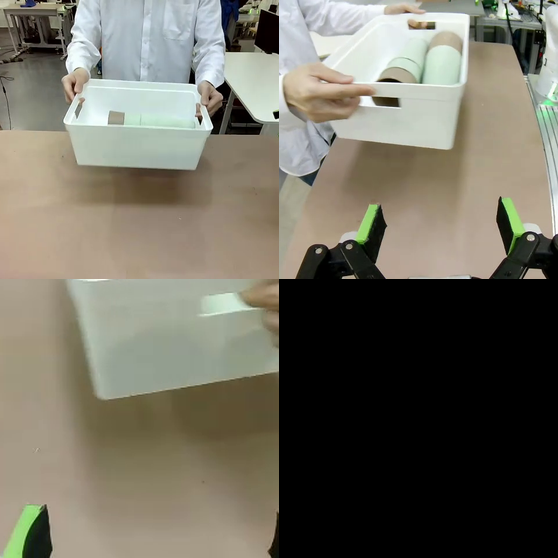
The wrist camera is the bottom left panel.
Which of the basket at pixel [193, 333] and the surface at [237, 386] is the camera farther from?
The surface at [237, 386].
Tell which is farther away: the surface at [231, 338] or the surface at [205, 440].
The surface at [205, 440].
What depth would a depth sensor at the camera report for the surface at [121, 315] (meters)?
About 0.257m.
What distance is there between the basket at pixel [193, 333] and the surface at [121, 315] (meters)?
About 0.057m.
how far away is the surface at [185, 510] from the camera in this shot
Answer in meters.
About 0.444m.
